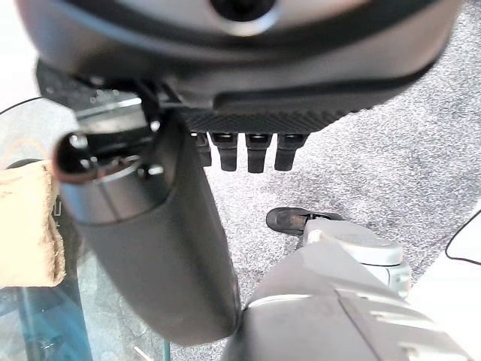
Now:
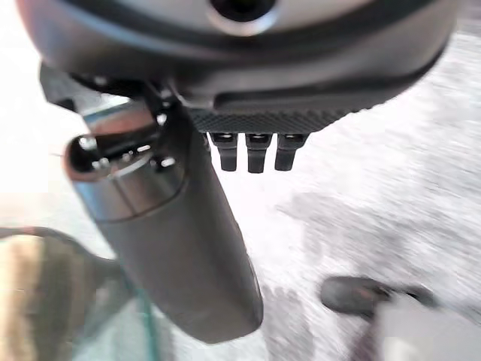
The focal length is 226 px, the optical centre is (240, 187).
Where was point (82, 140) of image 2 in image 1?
on the gripper
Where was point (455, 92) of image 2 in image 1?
hidden
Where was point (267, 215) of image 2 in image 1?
hidden
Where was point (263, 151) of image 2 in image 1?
on the gripper
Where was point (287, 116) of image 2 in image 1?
on the gripper
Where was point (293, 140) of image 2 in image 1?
on the gripper
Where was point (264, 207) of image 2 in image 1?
hidden
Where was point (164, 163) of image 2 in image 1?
moved
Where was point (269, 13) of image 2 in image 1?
on the gripper
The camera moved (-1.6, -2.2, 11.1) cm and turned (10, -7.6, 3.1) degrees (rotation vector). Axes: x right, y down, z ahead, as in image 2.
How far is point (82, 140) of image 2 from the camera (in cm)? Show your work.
Match in image 1: it moves with the camera, so can't triangulate
Estimated depth ≈ 6.1 cm
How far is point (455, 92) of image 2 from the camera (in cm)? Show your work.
Match in image 1: hidden, so can't triangulate
Estimated depth ≈ 47.2 cm
